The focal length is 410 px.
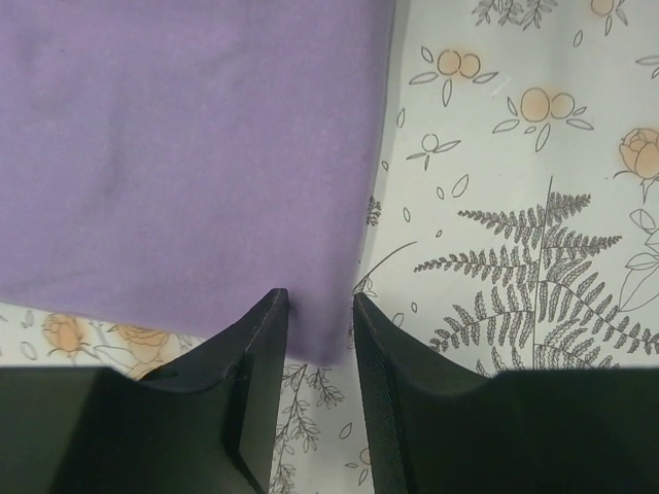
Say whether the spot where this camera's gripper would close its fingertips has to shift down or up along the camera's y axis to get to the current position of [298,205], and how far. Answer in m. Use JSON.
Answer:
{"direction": "up", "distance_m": 0.036}

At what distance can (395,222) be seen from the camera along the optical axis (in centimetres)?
16.1

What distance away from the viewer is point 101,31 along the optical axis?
0.556 feet

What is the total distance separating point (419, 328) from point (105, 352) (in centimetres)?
13.8

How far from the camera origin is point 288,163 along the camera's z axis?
15.9cm

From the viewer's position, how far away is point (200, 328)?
0.172 m

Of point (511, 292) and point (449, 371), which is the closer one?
point (449, 371)

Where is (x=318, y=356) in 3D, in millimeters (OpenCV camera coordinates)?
(-1, 44, 167)

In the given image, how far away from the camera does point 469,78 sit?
155mm

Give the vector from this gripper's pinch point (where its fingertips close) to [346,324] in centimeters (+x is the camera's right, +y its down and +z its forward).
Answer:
(1.2, 1.2, 1.6)

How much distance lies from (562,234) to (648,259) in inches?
1.29

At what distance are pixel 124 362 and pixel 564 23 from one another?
227mm

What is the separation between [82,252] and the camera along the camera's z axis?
176 millimetres

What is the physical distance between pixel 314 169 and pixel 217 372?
3.95 inches

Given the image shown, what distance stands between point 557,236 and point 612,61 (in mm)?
68

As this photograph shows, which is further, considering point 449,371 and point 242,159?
point 242,159

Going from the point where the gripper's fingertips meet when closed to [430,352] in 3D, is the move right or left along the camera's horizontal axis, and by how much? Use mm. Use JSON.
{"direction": "right", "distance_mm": 26}

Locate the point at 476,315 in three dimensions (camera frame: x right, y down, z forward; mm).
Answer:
(62, 26, 160)

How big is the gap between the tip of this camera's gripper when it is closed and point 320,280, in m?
0.014

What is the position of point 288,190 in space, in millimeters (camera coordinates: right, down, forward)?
(-13, -24, 160)

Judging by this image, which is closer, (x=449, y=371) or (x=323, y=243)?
(x=449, y=371)

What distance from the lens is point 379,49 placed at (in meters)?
0.153

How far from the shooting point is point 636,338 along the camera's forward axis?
15.4 cm

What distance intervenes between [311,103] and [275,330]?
0.304 ft

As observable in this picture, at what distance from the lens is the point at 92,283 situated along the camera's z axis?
17.7 centimetres
